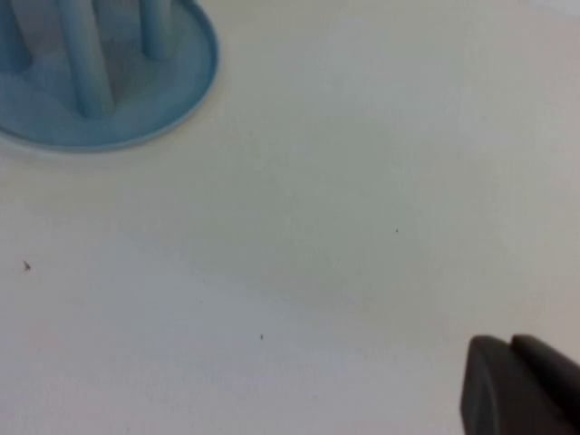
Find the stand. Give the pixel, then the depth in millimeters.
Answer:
[186,86], 402 millimeters

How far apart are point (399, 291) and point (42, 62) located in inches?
11.58

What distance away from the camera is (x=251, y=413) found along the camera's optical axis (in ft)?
0.96

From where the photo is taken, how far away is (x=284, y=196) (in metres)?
0.37

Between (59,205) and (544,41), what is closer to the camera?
(59,205)

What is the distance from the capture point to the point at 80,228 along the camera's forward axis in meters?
0.33

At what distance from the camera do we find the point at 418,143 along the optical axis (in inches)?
16.23

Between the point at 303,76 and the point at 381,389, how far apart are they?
9.66 inches

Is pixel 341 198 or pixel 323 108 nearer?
pixel 341 198

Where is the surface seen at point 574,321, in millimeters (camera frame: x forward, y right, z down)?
(352, 182, 58)

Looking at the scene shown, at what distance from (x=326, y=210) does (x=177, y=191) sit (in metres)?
0.10

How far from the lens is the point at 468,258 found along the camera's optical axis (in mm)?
365

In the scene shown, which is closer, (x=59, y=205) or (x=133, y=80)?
(x=59, y=205)

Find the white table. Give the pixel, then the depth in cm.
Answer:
(345, 180), 38.4 cm

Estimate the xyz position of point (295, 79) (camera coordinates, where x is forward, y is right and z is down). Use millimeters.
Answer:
(428, 6, -117)

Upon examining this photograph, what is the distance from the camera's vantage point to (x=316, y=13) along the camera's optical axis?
47.3cm

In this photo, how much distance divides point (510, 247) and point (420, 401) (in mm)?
131

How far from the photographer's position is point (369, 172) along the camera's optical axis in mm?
391

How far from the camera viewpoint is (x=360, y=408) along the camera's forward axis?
0.30 m
